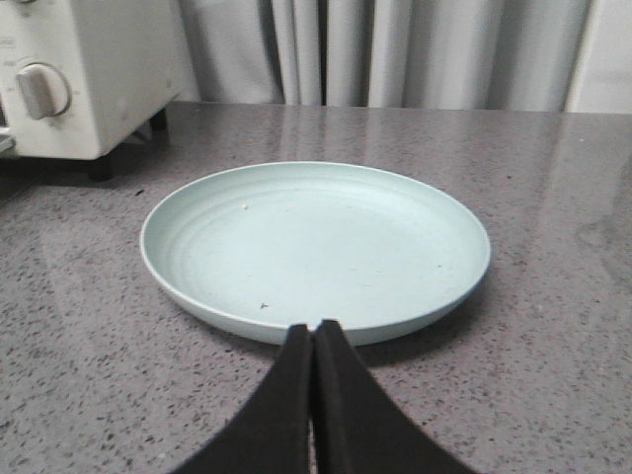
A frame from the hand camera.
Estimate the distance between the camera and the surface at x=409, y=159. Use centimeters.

The depth is 47.0 centimetres.

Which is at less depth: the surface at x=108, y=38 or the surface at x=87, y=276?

I'd say the surface at x=87, y=276.

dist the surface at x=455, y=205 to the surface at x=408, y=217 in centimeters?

It comes to 3.7 centimetres.

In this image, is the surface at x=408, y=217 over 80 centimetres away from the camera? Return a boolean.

False

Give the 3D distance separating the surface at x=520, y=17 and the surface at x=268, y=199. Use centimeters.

Around 48.1 centimetres, point to point.

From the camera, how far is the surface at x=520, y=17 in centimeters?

Looks like 63.6 centimetres.

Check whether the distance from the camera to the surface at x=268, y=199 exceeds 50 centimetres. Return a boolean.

False

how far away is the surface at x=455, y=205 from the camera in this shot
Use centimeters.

31.5 centimetres from the camera.

